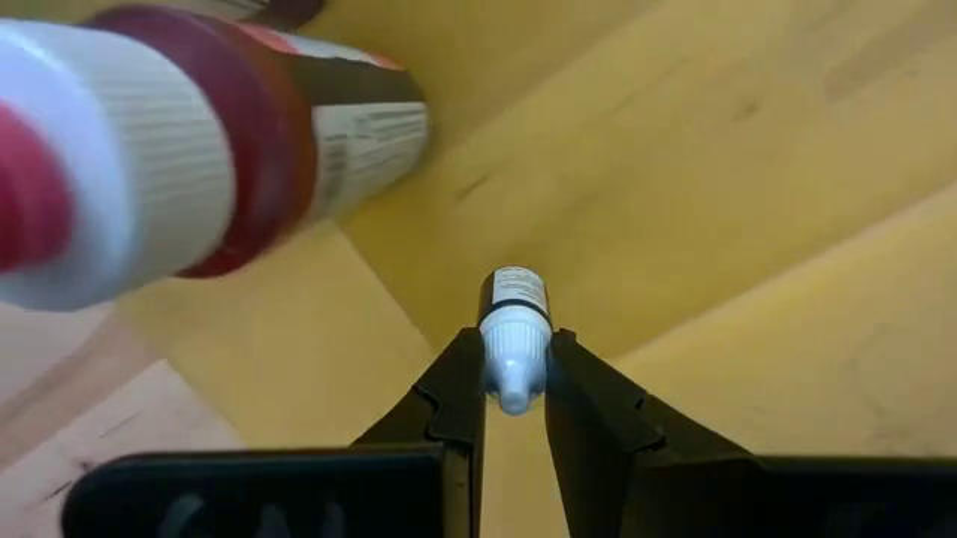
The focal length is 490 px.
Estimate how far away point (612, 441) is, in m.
0.07
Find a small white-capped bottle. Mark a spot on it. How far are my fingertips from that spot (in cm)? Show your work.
Where the fingertips would meet: pixel (527, 358), depth ≈ 11.0 cm
Small white-capped bottle: pixel (512, 332), depth ≈ 10.0 cm
Forward = object depth − fingertip depth = 10.0 − 11.0 = -1.0 cm
Right of the fingertips ≈ -0.4 cm
Down from the fingertips ≈ -0.7 cm
Total distance = √(forward² + right² + down²) = √((-1.0)² + (-0.4)² + (-0.7)²) = 1.3 cm
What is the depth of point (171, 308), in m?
0.17
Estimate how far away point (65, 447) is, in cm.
19.6
